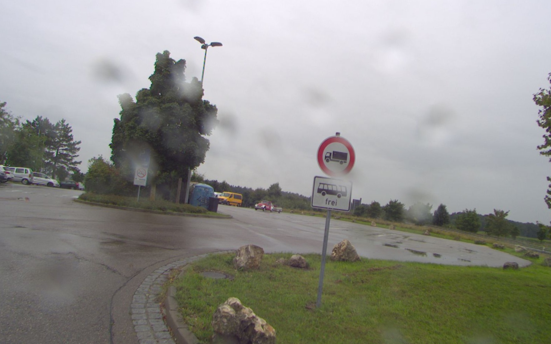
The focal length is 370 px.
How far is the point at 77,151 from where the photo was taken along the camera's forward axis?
7181cm

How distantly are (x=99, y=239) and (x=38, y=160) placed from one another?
194 feet

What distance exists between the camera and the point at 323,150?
5.36 metres

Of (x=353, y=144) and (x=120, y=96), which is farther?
(x=120, y=96)

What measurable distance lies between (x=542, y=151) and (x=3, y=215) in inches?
519

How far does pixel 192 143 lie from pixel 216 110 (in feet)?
8.14

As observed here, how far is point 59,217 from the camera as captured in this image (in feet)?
37.1

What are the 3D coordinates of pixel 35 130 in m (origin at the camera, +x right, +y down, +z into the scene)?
(-39.98, -6.55, 62.71)

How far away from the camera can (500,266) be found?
12.0m

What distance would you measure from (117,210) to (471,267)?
547 inches

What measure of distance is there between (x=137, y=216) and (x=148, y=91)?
8.01 metres

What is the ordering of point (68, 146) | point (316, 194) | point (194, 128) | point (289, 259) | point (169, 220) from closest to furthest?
point (316, 194) → point (289, 259) → point (169, 220) → point (194, 128) → point (68, 146)

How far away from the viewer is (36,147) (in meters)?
60.2

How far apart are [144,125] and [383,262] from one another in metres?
13.3

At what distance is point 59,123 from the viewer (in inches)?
2820

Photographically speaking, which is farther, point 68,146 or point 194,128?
point 68,146

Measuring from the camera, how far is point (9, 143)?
58.3m

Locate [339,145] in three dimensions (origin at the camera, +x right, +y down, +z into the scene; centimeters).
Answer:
(93, -37, 539)

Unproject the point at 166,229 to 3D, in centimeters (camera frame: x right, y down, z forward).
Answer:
(-346, 176, 1175)

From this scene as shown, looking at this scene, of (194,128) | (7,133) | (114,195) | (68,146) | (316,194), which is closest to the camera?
(316,194)

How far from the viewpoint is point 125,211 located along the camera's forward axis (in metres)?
16.3

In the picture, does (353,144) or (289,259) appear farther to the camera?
(289,259)

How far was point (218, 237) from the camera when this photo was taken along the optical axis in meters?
11.0
